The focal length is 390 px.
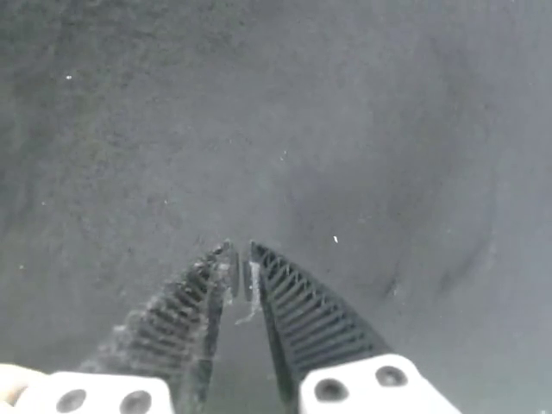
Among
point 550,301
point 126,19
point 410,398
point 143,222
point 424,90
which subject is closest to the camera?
point 410,398

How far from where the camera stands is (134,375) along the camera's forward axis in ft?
0.26

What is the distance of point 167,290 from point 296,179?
10.1 cm

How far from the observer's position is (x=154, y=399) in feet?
0.24

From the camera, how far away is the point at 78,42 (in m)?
0.15

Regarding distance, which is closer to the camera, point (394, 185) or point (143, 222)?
point (143, 222)

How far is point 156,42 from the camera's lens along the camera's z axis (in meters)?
0.16

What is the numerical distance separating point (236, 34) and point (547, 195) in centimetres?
20.8

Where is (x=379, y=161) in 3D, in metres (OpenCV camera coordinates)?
(0.056, -0.020, 0.201)

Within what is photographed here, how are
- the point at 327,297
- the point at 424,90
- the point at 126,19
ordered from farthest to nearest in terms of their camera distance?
the point at 424,90, the point at 126,19, the point at 327,297

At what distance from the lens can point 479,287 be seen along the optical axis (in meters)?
0.24

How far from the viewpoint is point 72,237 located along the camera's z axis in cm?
16.6

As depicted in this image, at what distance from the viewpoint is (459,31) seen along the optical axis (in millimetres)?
196

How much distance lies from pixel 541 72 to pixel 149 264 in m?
0.23

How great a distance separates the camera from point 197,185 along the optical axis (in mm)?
176

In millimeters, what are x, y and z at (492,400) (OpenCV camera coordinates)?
(153, 138, 271)

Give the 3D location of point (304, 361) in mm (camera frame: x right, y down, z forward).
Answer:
(7, 34, 83)

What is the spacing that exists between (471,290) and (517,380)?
9.4 centimetres

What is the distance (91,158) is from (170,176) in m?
0.03

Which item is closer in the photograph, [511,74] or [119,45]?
[119,45]

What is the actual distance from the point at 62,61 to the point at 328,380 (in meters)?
0.15

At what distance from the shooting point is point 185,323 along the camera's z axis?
0.307 ft

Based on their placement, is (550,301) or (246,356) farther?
(550,301)
